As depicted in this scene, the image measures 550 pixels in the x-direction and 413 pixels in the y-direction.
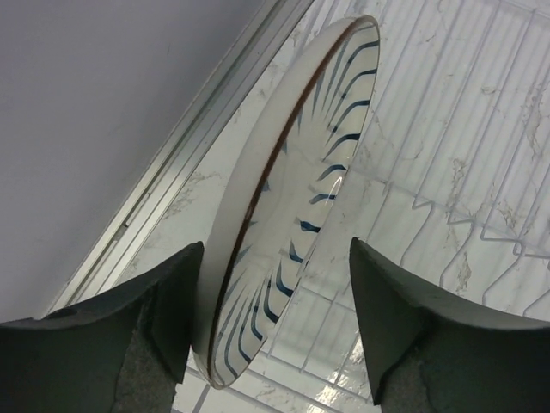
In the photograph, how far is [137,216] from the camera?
31.4cm

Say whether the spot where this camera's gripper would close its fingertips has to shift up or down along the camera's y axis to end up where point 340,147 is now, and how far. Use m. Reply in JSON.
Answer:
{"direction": "up", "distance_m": 0.065}

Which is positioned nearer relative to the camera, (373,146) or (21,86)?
(21,86)

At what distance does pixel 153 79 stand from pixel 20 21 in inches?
4.39

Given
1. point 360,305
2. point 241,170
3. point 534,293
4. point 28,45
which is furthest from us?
point 534,293

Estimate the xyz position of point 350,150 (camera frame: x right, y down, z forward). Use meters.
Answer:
(0.057, -0.047, 0.276)

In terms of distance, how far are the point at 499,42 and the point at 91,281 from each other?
1.428 feet

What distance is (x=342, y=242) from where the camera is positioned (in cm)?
29.9

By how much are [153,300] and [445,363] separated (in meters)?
0.069

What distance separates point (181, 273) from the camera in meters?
0.113

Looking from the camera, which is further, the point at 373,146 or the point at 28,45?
the point at 373,146

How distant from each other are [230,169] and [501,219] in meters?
0.248

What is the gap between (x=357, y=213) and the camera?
11.80 inches

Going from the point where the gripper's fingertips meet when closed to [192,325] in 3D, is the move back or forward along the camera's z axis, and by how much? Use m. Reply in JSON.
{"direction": "back", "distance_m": 0.037}

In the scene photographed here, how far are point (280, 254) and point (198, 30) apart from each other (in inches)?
7.57

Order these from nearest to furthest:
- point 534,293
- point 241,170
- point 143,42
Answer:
point 241,170, point 143,42, point 534,293

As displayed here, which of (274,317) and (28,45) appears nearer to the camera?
(28,45)

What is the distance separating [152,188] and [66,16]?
16.8 cm

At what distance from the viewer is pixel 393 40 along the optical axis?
0.307 meters

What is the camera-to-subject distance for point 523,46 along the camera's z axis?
0.306 meters

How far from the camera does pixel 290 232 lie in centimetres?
24.3

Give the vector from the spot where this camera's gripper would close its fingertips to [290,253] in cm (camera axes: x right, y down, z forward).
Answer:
(1.0, 1.6, 11.0)

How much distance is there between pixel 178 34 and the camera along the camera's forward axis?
0.829ft

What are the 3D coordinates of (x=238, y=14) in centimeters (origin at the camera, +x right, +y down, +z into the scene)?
(-3.8, -17.8, 30.8)

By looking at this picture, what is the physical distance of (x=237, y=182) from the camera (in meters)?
0.097

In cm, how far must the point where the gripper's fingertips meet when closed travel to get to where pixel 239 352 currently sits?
8.5

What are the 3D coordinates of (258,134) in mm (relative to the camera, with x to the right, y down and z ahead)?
(-6, -21, 99)
